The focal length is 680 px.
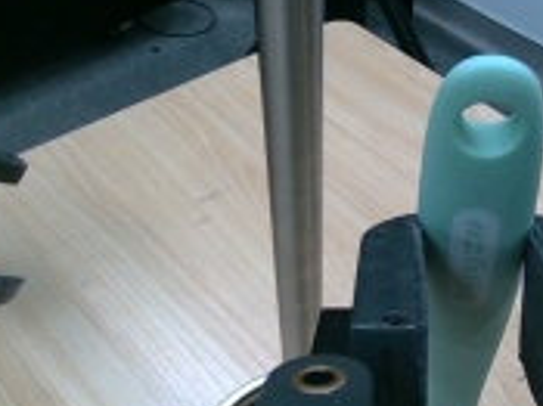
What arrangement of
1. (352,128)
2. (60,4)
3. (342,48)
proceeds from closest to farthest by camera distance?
(352,128) < (342,48) < (60,4)

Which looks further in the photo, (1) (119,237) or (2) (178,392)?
(1) (119,237)

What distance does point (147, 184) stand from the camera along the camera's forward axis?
60.4 cm

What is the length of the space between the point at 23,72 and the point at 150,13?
15.58 inches

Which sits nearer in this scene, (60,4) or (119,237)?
(119,237)

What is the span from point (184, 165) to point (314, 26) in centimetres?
44.2

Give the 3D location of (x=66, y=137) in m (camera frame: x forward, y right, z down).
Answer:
(0.656, -0.177, -0.057)

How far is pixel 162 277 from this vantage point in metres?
0.53

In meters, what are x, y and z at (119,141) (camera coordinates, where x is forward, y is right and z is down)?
(0.648, -0.131, -0.055)

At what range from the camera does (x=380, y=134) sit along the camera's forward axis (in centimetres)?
63.5

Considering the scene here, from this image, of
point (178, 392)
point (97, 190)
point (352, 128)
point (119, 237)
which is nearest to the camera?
point (178, 392)

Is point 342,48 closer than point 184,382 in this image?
No

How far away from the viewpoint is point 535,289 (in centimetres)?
9.0

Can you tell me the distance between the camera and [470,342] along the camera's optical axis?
0.401ft

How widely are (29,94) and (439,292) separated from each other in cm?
185.1

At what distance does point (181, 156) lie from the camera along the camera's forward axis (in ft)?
2.06

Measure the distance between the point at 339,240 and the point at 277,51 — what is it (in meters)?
0.37

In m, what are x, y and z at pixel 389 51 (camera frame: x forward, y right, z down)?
(0.738, 0.130, -0.167)

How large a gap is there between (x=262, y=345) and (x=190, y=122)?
0.26m

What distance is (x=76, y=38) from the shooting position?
1.79 meters

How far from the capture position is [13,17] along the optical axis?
1.67 metres

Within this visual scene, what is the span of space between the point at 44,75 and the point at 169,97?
1.30 m

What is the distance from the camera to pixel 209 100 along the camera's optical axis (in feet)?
2.25
